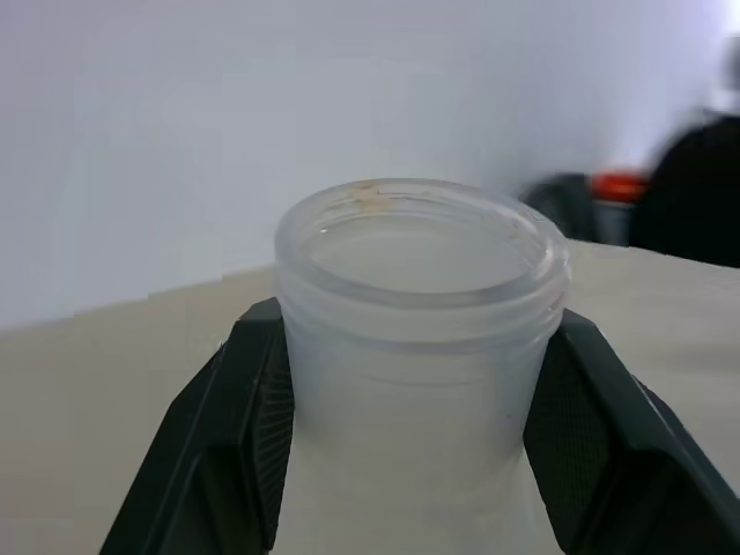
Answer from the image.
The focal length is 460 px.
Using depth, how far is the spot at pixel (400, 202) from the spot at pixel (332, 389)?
4.0 cm
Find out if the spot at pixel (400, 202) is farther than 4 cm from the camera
yes
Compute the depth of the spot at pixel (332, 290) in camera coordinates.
6.5 cm
